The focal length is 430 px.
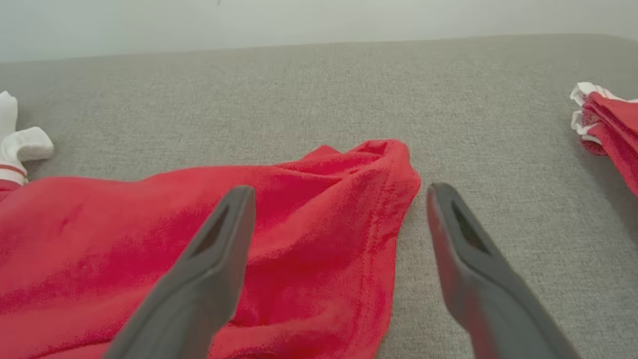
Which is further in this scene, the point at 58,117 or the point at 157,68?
the point at 157,68

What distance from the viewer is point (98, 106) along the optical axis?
1.196 feet

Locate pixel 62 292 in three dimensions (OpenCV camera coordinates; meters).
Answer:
(-0.116, 0.051, 0.201)

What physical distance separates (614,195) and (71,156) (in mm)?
359

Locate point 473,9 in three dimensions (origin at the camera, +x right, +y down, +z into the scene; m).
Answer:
(0.204, -0.227, 0.555)

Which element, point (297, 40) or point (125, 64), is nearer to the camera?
point (125, 64)

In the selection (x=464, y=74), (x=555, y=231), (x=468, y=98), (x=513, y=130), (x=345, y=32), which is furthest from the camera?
(x=345, y=32)

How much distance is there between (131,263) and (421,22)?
0.50 m

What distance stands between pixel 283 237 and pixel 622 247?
0.18 meters

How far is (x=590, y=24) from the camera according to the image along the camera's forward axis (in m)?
0.55

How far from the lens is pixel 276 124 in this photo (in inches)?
12.62

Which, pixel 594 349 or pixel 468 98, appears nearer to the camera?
pixel 594 349

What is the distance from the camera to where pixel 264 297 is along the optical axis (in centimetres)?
19.4

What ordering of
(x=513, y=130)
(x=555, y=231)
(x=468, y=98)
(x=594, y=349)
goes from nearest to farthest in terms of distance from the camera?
(x=594, y=349) < (x=555, y=231) < (x=513, y=130) < (x=468, y=98)

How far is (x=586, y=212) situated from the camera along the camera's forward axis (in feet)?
0.78

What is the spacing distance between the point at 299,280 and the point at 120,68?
329 millimetres

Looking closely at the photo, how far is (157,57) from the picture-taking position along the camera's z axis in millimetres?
455

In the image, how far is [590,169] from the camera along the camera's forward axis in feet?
0.86

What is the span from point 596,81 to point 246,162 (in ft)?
0.97

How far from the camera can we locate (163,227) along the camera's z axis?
0.701 ft

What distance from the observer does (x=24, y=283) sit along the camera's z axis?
0.20 meters

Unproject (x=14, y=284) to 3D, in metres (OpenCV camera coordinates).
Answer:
(-0.138, 0.048, 0.202)

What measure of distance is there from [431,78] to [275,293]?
243 mm
